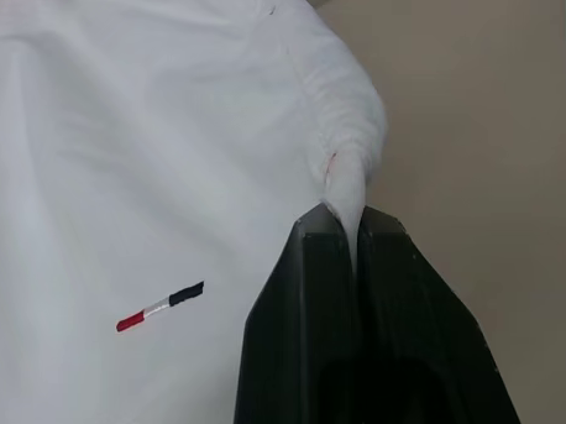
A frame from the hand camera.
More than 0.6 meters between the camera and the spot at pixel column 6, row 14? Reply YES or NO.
NO
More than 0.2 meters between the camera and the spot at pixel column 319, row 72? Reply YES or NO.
NO
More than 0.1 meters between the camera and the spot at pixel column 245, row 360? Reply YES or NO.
NO
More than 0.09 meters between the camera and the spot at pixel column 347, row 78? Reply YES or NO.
YES
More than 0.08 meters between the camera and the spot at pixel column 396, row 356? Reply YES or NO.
NO
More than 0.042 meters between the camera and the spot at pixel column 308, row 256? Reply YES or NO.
YES
